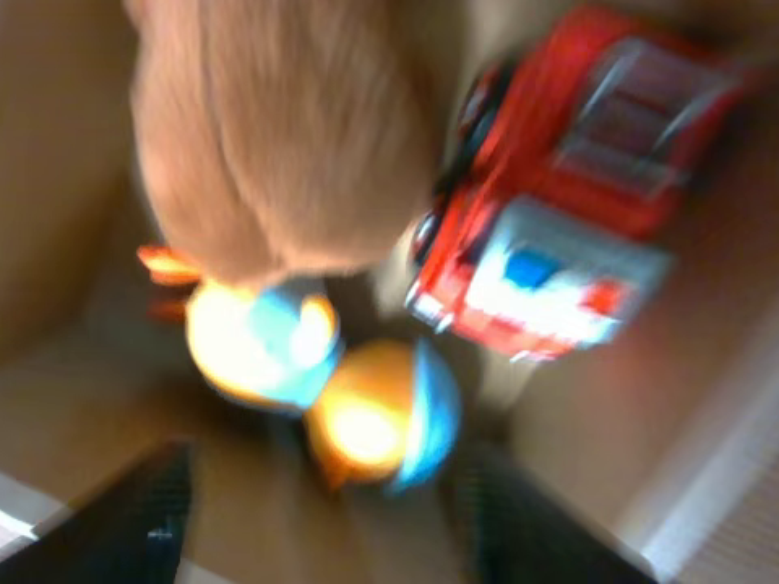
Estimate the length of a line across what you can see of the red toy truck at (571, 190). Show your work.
Actual size ≈ 5.8 cm
Edges: (462, 142), (658, 228)
Size in the image = √((658 − 462)² + (228 − 142)²) = 214 px
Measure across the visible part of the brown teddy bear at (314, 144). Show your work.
Actual size ≈ 8.3 cm
Edges: (138, 144), (442, 144)
Size in the image = 442 − 138 = 304 px
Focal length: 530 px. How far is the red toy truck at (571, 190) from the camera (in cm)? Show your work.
Depth = focal length × actual size ÷ size in the image = 530 × 5.8 ÷ 214 = 14.4 cm
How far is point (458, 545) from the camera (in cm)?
20.2
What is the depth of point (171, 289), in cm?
21.7
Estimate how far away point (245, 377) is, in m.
0.170
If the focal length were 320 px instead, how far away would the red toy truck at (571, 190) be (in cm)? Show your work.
Depth = focal length × actual size ÷ size in the image = 320 × 5.8 ÷ 214 = 8.7 cm
